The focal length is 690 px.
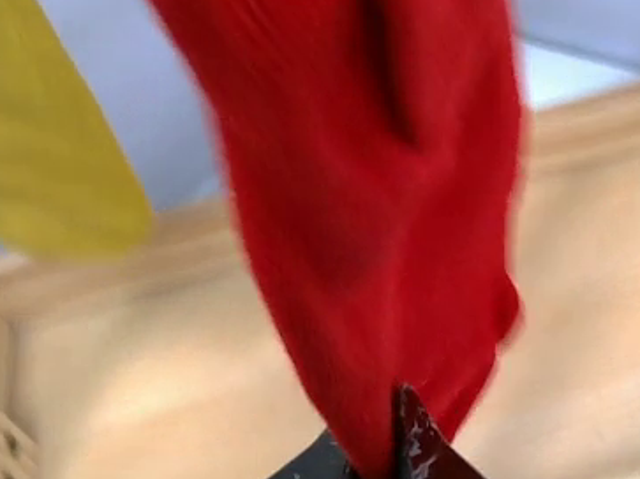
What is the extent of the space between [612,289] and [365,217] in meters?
0.303

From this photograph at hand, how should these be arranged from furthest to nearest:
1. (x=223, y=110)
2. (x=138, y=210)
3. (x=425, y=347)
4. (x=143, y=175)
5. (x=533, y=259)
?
1. (x=143, y=175)
2. (x=533, y=259)
3. (x=138, y=210)
4. (x=425, y=347)
5. (x=223, y=110)

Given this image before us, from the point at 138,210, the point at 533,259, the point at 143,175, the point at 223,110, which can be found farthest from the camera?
the point at 143,175

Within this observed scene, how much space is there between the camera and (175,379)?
0.369 metres

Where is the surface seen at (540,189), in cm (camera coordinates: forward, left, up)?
(41.7, -13.5, 3.1)

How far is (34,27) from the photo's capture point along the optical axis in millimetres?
205

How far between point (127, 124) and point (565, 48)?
0.328m

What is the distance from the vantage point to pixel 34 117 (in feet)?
0.741

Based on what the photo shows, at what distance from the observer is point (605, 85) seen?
0.485 m

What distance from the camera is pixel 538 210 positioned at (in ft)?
1.336

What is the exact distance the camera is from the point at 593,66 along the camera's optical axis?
1.654ft

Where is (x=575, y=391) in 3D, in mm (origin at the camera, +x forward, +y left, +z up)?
(322, -125, -74)

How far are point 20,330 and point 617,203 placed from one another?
35.4 cm

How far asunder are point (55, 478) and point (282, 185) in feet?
1.010

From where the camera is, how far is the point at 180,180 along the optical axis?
533 mm

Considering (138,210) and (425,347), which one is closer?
(425,347)

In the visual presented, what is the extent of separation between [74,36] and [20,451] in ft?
0.794

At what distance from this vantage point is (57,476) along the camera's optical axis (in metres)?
0.342

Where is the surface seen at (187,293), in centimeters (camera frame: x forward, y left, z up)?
(40.8, 7.5, -3.2)

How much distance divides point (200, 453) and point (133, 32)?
27.3 cm

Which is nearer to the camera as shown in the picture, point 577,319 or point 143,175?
point 577,319

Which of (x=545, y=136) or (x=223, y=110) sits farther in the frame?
(x=545, y=136)

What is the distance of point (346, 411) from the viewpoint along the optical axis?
10.2 centimetres
